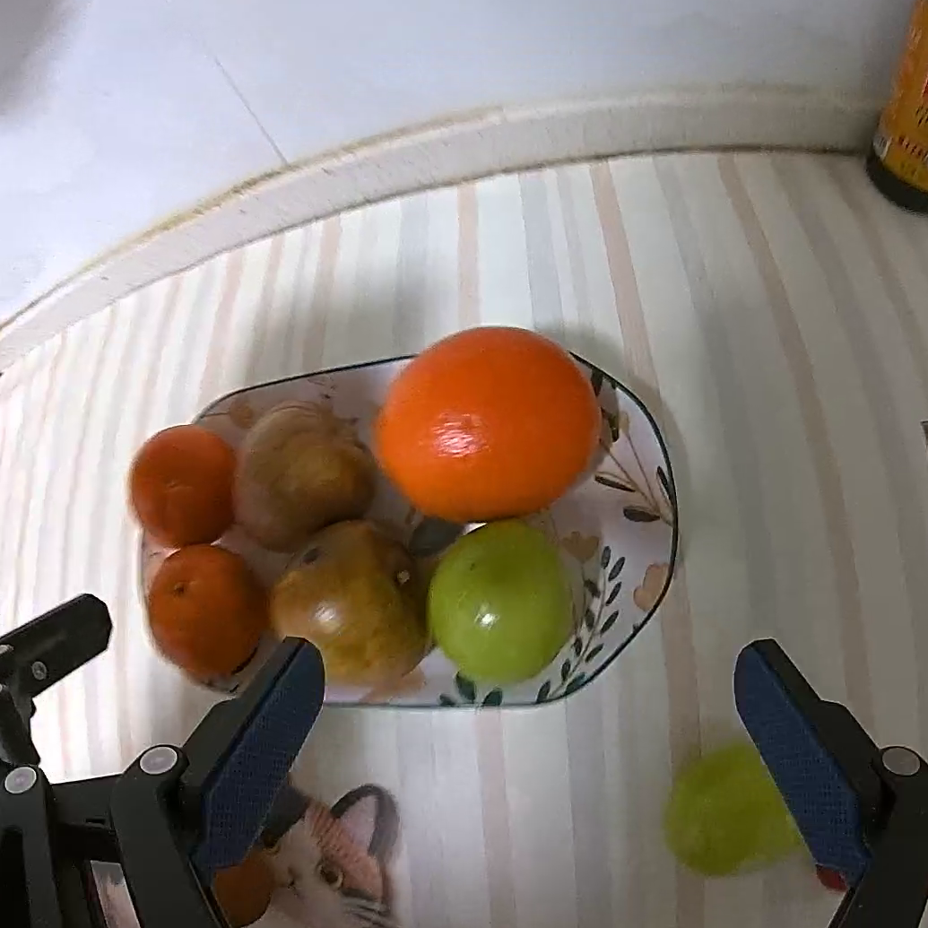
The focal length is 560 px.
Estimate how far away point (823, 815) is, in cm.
6.6
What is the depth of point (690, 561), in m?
0.23
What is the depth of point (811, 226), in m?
0.27
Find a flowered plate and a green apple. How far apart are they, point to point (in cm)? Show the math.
Flowered plate: pixel (659, 470), depth ≈ 21.8 cm
Green apple: pixel (502, 601), depth ≈ 18.2 cm
Offset in the image plane ≈ 7.6 cm
Depth offset = 21.8 - 18.2 = 3.6 cm
Total distance = √(offset in the image plane² + depth offset²) = √(7.6² + 3.6²) = 8.4 cm
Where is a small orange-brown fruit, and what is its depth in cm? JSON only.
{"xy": [245, 888], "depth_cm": 19.0}
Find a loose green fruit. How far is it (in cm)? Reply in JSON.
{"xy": [724, 811], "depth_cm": 16.4}
